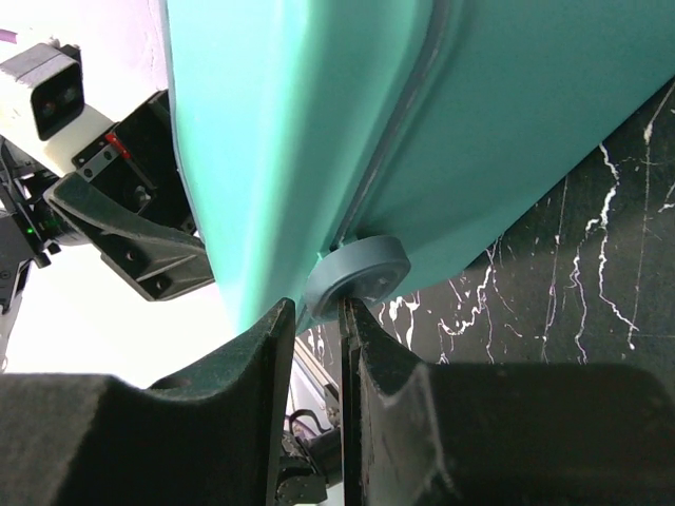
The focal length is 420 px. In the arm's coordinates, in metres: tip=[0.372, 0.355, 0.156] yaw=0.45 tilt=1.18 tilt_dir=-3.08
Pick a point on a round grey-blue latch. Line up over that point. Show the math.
Round grey-blue latch: at (364, 269)
Going straight down, the gripper lands at: (321, 302)
Error right in the picture ≈ 0.012 m
Error up in the picture ≈ 0.018 m
Picture right, in the arm's axes = (cos(yaw), sin(yaw)) = (cos(0.45), sin(0.45)) = (0.900, 0.435)
Picture up, in the arm's axes = (-sin(yaw), cos(yaw)) = (-0.435, 0.900)
Move = error right × picture right + error up × picture up = 0.012 × (0.900, 0.435) + 0.018 × (-0.435, 0.900) = (0.003, 0.021) m
Target = tip + move = (0.372, 0.355) + (0.003, 0.021) = (0.375, 0.376) m
Distance to move = √(0.003² + 0.021²) = 0.021 m
Already lined up (within 0.02 m)? 0.021 ≥ 0.02, so no
